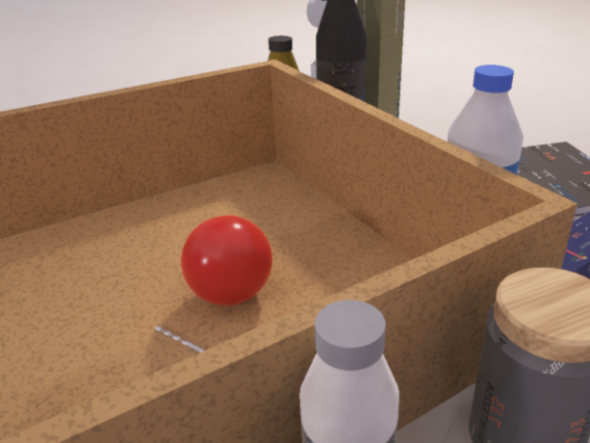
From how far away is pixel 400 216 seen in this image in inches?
20.17

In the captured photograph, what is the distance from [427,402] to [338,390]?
0.489ft

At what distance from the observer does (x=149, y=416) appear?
0.246m

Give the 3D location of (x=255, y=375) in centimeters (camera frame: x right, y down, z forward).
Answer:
(-1.8, 7.1, 27.0)

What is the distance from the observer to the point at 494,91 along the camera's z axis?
429 mm

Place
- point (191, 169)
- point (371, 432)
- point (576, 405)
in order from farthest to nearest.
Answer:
point (191, 169)
point (576, 405)
point (371, 432)

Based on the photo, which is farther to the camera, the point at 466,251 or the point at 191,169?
the point at 191,169

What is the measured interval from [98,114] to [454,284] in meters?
0.398

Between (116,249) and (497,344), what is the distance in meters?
0.375

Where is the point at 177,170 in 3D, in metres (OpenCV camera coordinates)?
(-0.128, -0.055, 0.641)

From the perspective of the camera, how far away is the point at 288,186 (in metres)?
0.644

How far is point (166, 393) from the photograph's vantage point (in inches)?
9.67

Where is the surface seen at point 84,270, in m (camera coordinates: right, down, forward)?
(-0.186, 0.043, 0.526)

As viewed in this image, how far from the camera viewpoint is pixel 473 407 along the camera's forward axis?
0.342m

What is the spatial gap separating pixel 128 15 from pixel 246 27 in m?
0.325

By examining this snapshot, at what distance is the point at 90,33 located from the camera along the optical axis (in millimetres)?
1283

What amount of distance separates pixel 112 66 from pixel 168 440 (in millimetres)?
929

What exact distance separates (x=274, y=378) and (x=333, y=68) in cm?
46.1

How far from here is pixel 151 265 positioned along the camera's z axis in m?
0.527

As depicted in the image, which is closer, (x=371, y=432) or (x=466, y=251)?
(x=371, y=432)

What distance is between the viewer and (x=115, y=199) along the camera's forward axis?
2.030 feet

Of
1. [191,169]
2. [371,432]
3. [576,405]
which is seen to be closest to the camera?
[371,432]
